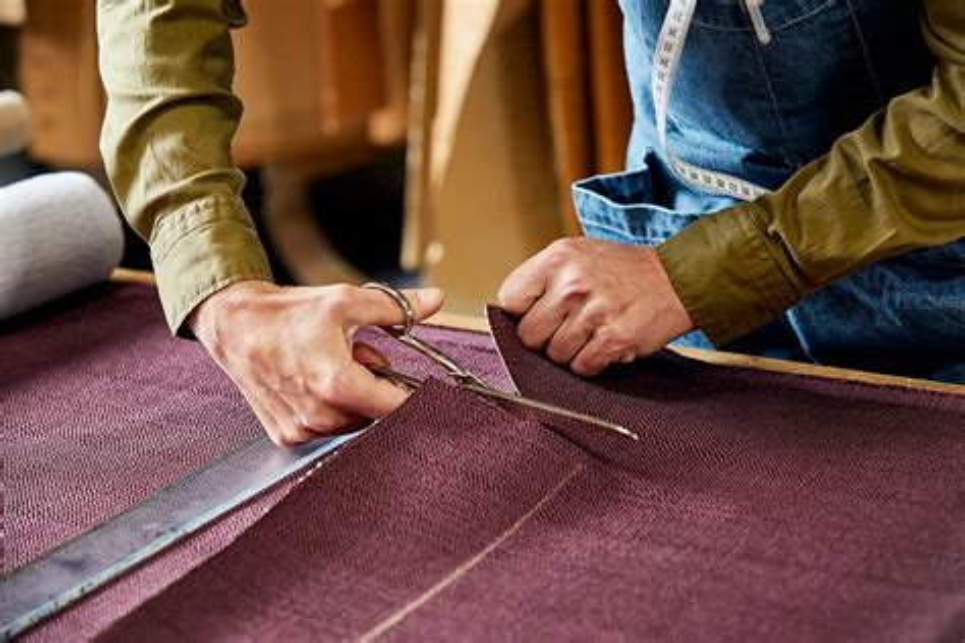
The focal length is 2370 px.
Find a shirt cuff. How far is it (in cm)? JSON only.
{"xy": [727, 273], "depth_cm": 161.5}
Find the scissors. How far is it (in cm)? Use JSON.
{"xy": [469, 375], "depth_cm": 157.3}
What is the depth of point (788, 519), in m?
1.407
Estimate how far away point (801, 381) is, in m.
1.621
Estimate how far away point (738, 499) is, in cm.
143.5
